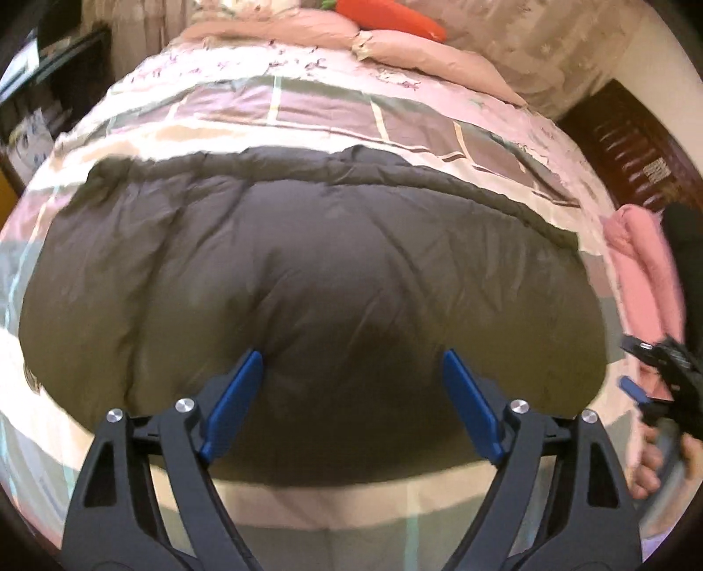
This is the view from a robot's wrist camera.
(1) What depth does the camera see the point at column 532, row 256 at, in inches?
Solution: 6.8 inches
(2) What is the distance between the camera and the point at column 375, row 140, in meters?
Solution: 0.421 meters
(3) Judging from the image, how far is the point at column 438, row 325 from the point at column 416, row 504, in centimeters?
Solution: 22.6 centimeters
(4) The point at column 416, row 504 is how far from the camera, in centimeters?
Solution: 20.5 centimeters
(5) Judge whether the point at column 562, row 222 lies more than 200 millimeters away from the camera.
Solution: yes
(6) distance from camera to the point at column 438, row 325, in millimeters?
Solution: 133 millimeters
